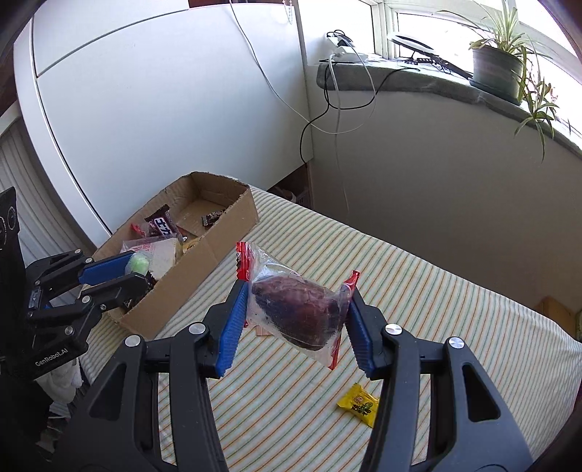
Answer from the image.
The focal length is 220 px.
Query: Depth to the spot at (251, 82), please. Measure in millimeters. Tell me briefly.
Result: Along the camera's viewing axis, the spot at (251, 82) is 434 millimeters out.
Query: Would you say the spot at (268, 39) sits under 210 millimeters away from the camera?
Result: no
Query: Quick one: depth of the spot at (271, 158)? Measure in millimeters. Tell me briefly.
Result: From where the picture was taken, the spot at (271, 158) is about 598 millimeters away.
